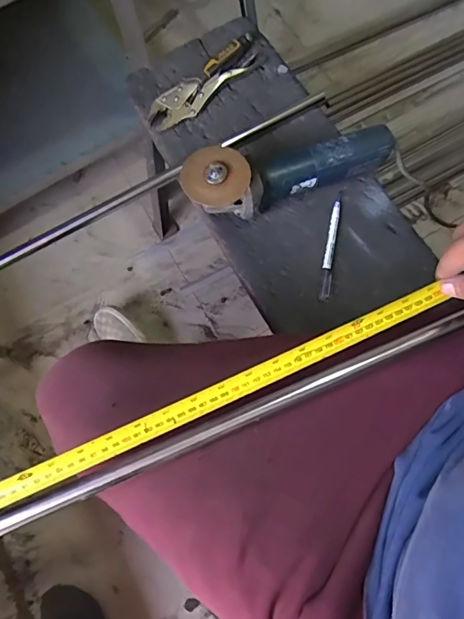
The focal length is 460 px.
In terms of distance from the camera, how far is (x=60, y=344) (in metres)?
1.024

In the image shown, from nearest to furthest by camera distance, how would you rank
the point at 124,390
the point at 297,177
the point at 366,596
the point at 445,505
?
1. the point at 445,505
2. the point at 366,596
3. the point at 124,390
4. the point at 297,177

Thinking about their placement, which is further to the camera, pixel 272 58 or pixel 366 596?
pixel 272 58

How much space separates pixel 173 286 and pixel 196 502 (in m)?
0.715

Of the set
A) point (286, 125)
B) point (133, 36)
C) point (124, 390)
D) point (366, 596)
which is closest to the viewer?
point (366, 596)

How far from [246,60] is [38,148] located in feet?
1.907

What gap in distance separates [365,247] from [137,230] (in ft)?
2.057

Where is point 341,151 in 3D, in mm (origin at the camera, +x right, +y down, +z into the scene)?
(148, -214, 618)

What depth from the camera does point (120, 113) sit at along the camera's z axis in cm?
100.0

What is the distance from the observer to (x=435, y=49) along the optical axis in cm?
114.0

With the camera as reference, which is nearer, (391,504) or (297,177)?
(391,504)

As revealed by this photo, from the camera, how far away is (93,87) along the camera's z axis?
1.034 metres

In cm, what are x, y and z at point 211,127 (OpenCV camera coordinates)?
(-3.2, -28.4, 71.2)

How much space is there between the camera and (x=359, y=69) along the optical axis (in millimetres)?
1207

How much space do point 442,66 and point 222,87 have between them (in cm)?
72.5

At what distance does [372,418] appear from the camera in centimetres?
40.4

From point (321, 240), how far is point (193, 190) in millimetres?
200

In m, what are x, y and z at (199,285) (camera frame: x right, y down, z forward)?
(-0.076, -0.056, 1.065)

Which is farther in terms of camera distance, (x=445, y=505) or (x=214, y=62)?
(x=214, y=62)

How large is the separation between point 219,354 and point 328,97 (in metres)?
0.993

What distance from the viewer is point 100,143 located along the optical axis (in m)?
1.022

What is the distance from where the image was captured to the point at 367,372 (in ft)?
1.384

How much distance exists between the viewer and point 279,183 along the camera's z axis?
62.3 cm
